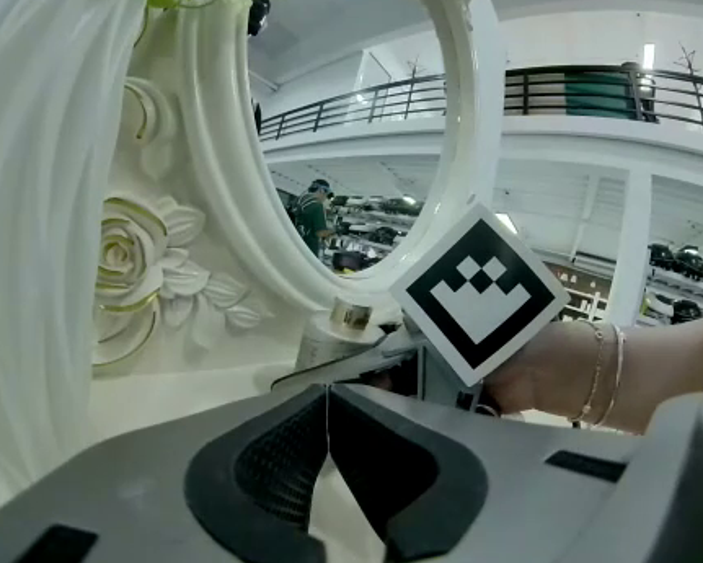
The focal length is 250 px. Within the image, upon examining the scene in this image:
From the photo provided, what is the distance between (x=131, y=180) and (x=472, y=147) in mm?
564

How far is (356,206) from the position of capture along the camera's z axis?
3.71 metres

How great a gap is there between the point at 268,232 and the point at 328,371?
109 mm

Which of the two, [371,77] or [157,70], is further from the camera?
[371,77]

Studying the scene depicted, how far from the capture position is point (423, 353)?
12.8 centimetres

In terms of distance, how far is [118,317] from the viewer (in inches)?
4.54

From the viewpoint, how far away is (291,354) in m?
0.25

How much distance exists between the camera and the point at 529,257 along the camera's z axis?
0.343ft

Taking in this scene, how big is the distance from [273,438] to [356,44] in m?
5.32

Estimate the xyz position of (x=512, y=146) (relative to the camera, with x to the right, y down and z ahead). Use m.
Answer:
(1.790, -1.426, 2.250)

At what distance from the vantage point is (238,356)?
0.20 m

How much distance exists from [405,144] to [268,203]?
3.42 m

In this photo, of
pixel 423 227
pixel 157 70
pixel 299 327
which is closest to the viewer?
pixel 157 70

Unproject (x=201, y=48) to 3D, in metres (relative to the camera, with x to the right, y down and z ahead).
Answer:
(-0.088, -0.143, 0.096)

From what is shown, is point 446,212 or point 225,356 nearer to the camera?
point 225,356

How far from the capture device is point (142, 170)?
0.11 meters

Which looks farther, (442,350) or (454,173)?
(454,173)

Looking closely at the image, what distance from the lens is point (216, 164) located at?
0.13 metres

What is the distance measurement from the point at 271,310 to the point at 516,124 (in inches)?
124.85

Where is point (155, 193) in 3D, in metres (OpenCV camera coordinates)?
(-0.120, -0.054, 0.119)

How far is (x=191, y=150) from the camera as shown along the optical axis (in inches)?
4.80

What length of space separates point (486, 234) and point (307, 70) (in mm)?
5742

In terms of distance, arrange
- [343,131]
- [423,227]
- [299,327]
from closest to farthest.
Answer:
[299,327] → [423,227] → [343,131]
